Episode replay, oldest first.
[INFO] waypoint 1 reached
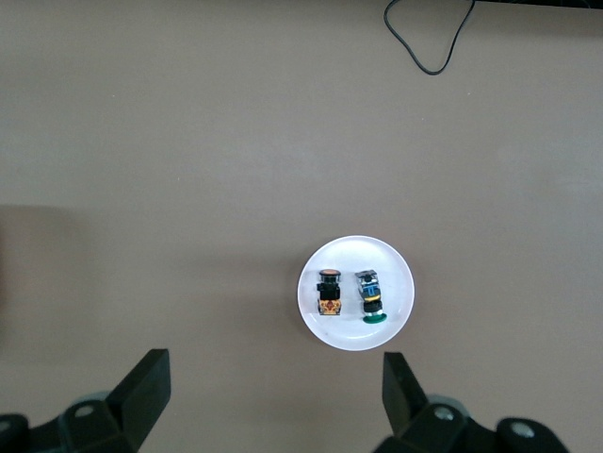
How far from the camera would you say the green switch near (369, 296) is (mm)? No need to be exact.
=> 558
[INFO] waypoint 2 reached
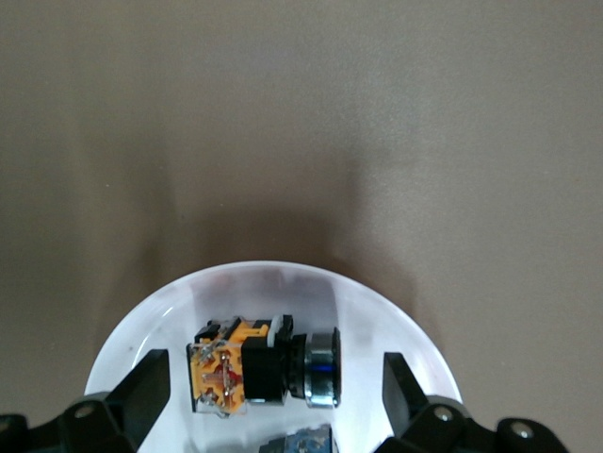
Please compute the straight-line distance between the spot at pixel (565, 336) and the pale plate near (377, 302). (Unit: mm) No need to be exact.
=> 101
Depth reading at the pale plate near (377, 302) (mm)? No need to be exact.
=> 161
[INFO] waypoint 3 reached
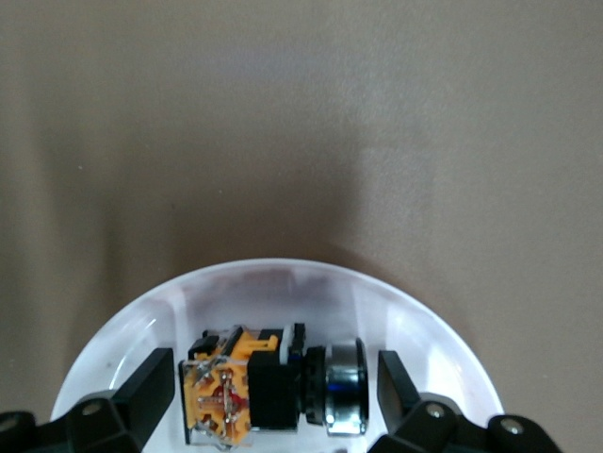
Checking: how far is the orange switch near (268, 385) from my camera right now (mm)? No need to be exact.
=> 125
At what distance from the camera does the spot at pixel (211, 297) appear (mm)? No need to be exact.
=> 147
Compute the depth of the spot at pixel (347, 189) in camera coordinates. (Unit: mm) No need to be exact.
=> 147
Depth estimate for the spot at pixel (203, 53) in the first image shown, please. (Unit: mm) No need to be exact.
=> 564
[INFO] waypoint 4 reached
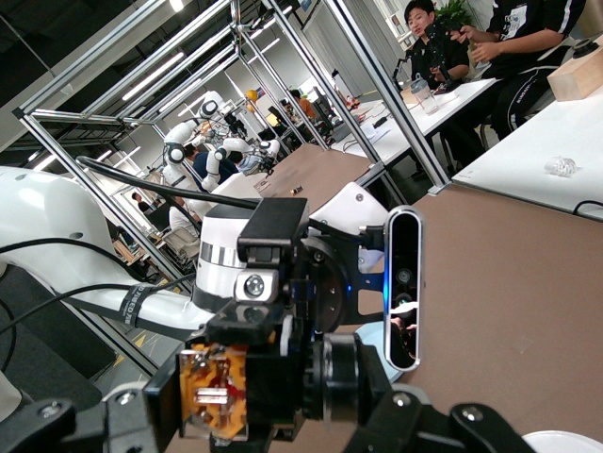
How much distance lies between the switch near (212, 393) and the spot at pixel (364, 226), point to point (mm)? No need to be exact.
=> 152
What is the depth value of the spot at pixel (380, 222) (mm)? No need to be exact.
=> 273
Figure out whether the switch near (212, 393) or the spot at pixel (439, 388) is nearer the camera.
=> switch near (212, 393)
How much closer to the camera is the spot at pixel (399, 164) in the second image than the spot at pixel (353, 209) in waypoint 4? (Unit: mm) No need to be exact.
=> 102
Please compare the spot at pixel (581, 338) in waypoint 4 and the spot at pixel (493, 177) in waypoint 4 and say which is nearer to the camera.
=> spot at pixel (581, 338) in waypoint 4
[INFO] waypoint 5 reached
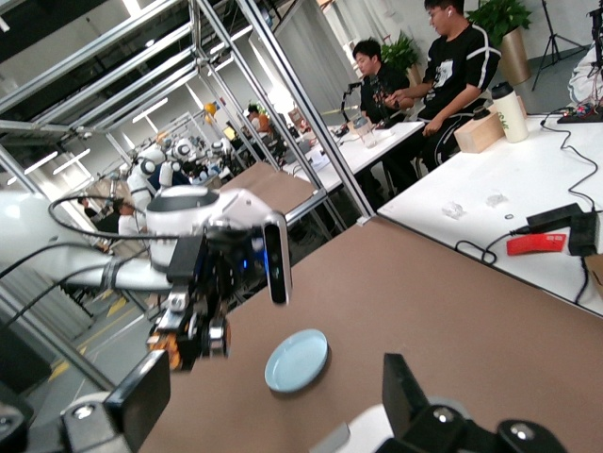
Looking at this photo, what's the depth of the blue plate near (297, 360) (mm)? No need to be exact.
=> 940
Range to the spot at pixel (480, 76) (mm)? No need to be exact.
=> 2359
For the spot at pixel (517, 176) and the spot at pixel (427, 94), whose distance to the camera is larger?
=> spot at pixel (427, 94)
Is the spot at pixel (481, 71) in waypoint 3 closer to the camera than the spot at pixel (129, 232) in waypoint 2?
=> yep
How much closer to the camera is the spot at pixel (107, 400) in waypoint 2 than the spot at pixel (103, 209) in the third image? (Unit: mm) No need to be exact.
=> 35
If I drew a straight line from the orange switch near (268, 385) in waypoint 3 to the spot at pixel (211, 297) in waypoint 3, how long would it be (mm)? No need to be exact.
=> 42
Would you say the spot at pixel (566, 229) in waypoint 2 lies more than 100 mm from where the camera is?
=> yep
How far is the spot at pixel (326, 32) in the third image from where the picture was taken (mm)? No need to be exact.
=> 137
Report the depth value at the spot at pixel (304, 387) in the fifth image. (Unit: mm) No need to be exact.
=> 852
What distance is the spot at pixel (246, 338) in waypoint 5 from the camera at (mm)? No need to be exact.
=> 1178
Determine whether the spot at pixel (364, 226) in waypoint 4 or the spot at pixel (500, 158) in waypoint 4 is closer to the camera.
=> spot at pixel (364, 226) in waypoint 4
